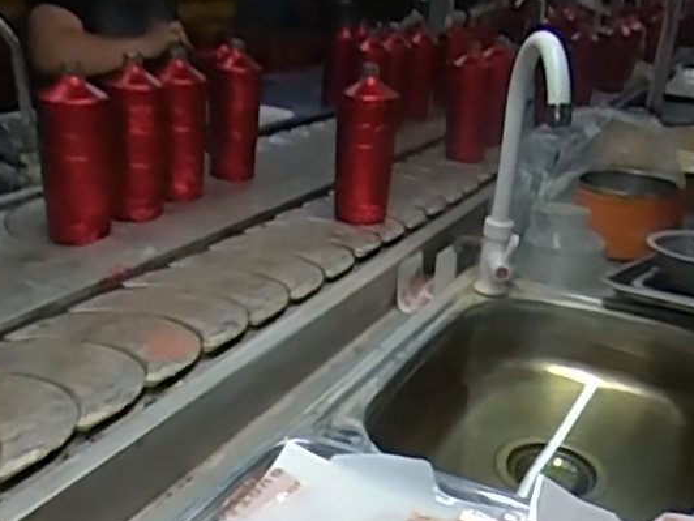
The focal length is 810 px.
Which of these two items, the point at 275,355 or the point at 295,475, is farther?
the point at 275,355

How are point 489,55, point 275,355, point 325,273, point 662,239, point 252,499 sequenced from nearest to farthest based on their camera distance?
1. point 252,499
2. point 275,355
3. point 325,273
4. point 662,239
5. point 489,55

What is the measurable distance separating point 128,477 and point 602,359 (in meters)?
0.644

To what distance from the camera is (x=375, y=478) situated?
1.985 feet

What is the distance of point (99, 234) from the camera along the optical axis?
101.3 centimetres

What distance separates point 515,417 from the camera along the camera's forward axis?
877mm

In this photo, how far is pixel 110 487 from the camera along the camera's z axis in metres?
0.598

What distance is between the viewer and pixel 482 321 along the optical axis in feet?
3.283

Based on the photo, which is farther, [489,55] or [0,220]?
[489,55]

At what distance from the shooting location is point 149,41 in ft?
6.755

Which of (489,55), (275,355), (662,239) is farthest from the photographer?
(489,55)

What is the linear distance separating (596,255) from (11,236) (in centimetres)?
76.3

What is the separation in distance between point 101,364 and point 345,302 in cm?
28.6

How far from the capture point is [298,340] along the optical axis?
0.792m

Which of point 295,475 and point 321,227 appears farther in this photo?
point 321,227

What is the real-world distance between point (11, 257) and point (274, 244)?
12.55 inches

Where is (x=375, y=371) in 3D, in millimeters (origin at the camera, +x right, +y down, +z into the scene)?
(28, 109, 796)

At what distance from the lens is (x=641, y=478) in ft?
3.062

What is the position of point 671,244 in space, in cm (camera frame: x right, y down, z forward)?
(43.2, -2.1, 107.9)

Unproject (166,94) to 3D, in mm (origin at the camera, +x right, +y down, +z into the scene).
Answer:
(-256, -235, 1150)

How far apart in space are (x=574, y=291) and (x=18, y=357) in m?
0.638

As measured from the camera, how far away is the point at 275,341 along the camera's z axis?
2.528ft

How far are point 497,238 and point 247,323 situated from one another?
349 millimetres
